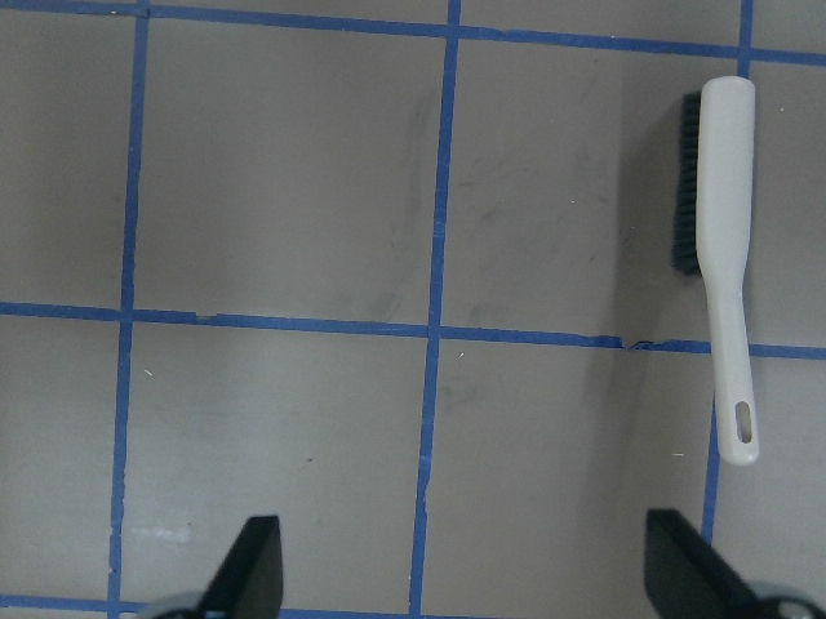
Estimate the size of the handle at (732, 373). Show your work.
True size: about 12.4 cm
Opposite edges: (726, 288), (740, 464)
Size in pixels = sqrt((740 - 726)^2 + (464 - 288)^2) = 177 px
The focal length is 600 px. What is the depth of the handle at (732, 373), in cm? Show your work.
Depth = focal length * true size / size in pixels = 600 * 12.4 / 177 = 42.0 cm
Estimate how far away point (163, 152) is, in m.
0.470
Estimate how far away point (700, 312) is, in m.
0.489
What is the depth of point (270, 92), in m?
0.471
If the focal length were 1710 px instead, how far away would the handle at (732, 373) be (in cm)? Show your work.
Depth = focal length * true size / size in pixels = 1710 * 12.4 / 177 = 119.8 cm
